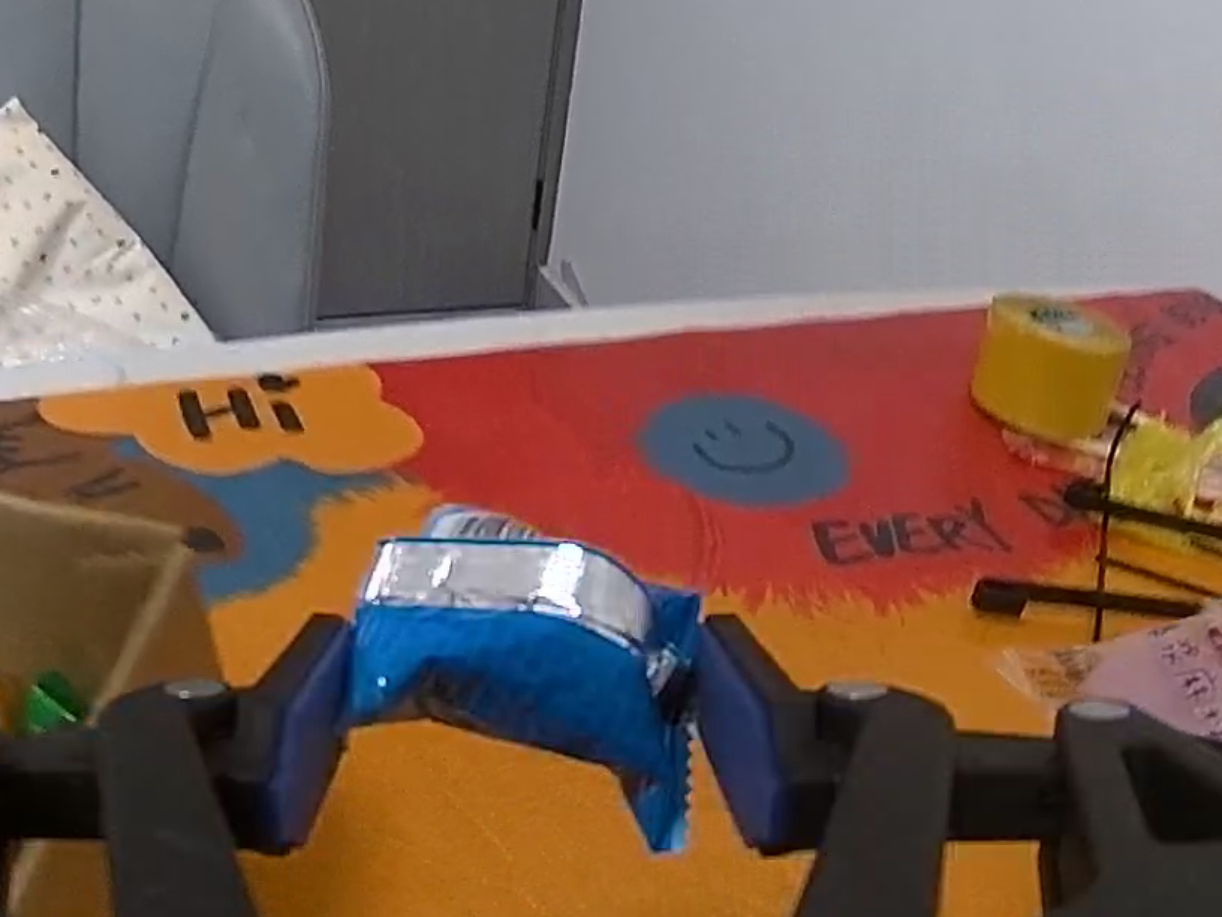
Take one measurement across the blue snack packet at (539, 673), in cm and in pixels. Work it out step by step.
True size: about 2.9 cm
Endpoints: (512, 742), (590, 547)
Size in pixels = sqrt((590 - 512)^2 + (742 - 547)^2) = 210 px
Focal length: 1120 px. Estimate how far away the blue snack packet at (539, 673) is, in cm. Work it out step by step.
Depth = focal length * true size / size in pixels = 1120 * 2.9 / 210 = 15.5 cm
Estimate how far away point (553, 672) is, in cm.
14.2
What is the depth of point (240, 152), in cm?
95.7
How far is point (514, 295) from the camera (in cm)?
229.3
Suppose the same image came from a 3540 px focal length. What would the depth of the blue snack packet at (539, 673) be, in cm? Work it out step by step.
Depth = focal length * true size / size in pixels = 3540 * 2.9 / 210 = 48.9 cm
